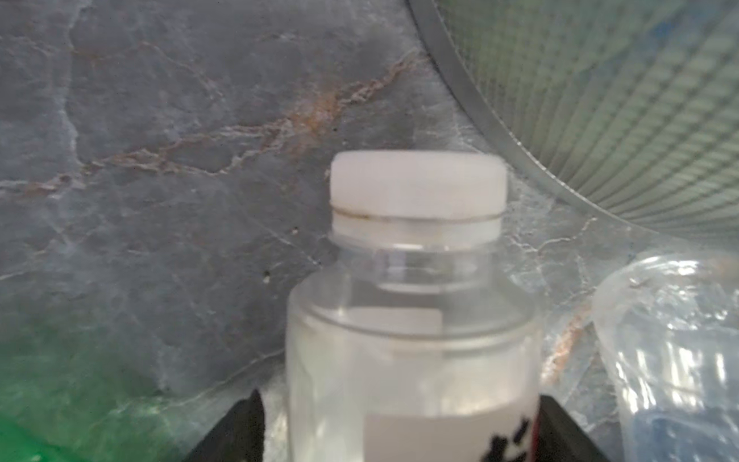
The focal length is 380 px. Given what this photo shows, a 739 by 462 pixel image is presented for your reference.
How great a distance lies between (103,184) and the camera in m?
0.105

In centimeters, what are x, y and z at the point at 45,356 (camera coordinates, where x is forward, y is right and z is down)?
(10.9, -8.6, 3.1)

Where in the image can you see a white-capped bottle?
(415, 329)

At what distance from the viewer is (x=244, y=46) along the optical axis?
105mm

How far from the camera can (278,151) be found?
0.111 m

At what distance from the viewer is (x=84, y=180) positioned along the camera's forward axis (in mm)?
104

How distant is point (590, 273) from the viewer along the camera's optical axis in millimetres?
132

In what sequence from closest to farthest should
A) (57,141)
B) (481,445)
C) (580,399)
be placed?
(481,445) → (57,141) → (580,399)

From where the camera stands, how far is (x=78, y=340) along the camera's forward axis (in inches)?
4.31

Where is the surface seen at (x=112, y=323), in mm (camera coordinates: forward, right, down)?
(110, -70, 23)

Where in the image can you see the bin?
(690, 45)

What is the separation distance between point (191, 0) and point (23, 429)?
0.115m

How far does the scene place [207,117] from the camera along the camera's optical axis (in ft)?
0.349

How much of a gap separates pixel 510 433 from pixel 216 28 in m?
0.113

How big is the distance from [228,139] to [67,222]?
46mm

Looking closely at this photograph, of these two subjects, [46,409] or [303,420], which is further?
[46,409]

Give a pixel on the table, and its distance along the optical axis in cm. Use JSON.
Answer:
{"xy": [70, 75], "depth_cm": 10.0}

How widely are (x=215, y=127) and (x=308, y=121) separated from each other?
0.084 feet

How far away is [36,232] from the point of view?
10.4 centimetres

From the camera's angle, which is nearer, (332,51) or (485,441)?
(485,441)
